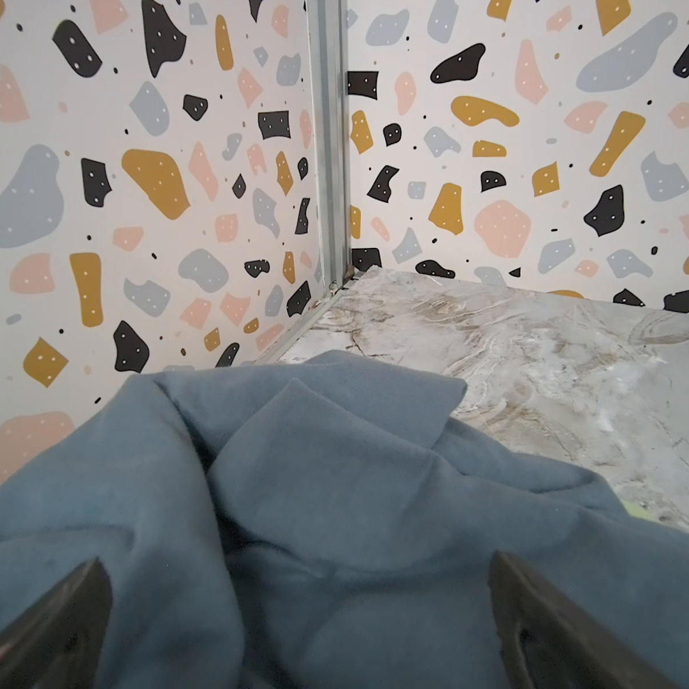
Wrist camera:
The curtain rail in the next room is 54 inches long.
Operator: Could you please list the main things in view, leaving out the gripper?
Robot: Crumpled blue-grey fabric, marble-look surface, patterned walls, metal corner strip
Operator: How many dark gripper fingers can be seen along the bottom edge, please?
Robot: Two
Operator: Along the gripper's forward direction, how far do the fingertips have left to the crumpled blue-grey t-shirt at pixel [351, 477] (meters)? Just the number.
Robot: 0.051
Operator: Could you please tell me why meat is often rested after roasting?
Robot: To help it keep its juices
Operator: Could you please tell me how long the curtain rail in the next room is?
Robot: The curtain rail in the next room is 54 inches long.
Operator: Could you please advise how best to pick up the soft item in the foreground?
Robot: Pinch a raised fold and lift gently
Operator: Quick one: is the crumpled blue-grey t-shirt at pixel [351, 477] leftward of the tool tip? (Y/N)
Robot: N.
